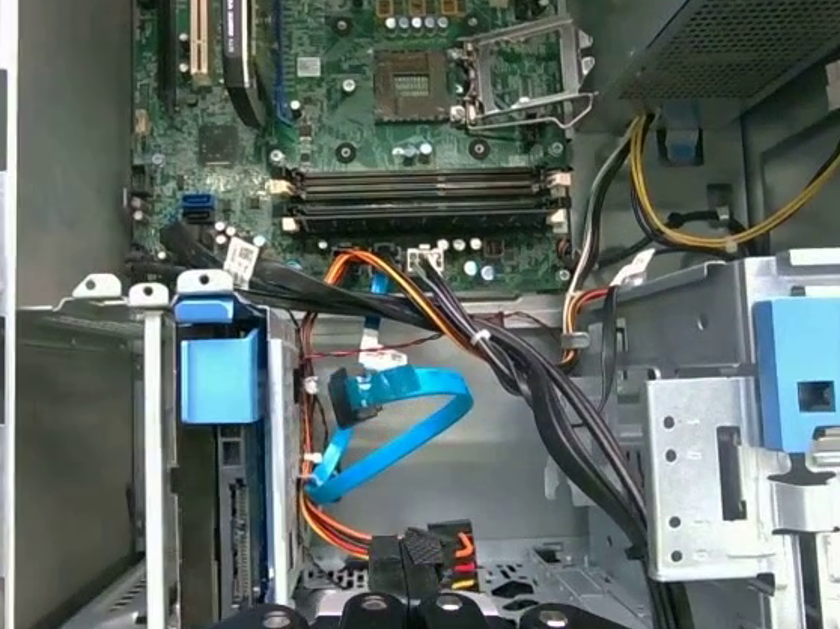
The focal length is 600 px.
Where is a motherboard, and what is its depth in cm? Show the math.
Pixel: (327, 110)
Edge pixels: (134, 123), (568, 132)
Size in the image = √((568 − 134)² + (132 − 123)²) = 434 px
True size ≈ 24.2 cm
Distance = focal length × true size ÷ size in the image = 600 × 24.2 ÷ 434 = 33.5 cm
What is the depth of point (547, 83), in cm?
33.7
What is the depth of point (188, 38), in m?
0.331
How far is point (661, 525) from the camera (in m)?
0.179
